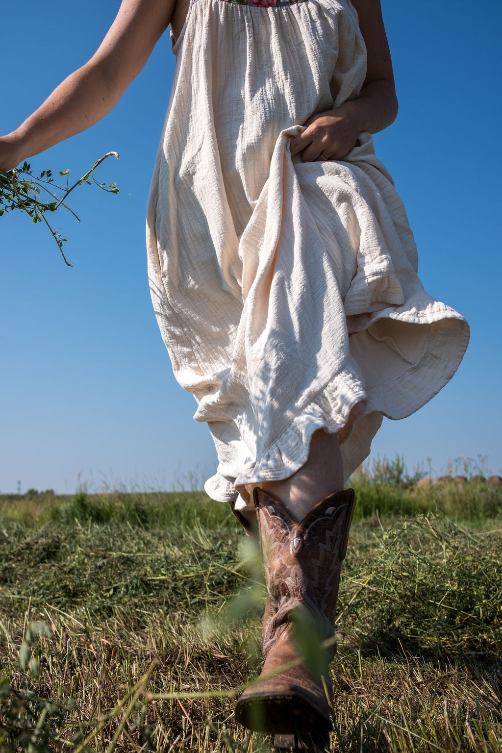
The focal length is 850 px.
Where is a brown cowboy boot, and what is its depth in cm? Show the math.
Location: (289, 596)
Edges: (283, 734), (312, 508)
Size in the image = √((312 − 283)² + (734 − 508)²) = 228 px
Physical size ≈ 29.0 cm
Distance from the camera = focal length × physical size ÷ size in the image = 850 × 29.0 ÷ 228 = 108.1 cm
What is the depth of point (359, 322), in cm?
130.0
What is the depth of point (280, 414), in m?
1.14
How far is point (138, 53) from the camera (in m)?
1.42
